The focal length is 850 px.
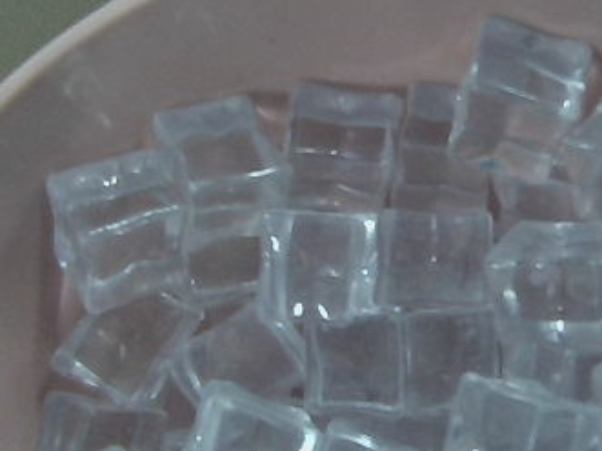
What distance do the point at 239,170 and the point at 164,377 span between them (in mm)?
46

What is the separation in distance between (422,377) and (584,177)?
0.171 ft

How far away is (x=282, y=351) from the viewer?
0.177m

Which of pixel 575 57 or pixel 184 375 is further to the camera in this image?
pixel 184 375

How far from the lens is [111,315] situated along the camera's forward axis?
180 millimetres

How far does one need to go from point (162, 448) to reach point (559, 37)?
4.52 inches

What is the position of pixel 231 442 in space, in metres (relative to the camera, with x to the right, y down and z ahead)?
(-0.013, 0.043, 0.171)

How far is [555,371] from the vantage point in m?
0.164

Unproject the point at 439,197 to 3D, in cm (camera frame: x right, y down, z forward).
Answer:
(2.9, -0.6, 17.5)

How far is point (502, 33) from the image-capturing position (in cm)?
15.9

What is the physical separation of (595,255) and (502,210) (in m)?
0.021

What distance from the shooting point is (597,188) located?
0.534ft

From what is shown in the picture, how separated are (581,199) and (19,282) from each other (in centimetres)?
11.4

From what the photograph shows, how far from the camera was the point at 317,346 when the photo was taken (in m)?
0.176

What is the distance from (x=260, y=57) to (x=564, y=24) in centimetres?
6.0

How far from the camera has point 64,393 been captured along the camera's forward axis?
181 millimetres

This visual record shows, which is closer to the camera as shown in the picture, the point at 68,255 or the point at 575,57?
the point at 575,57

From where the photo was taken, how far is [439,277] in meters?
0.174

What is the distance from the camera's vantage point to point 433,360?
0.172 m

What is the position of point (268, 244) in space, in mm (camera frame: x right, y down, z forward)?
(-7, 4, 178)
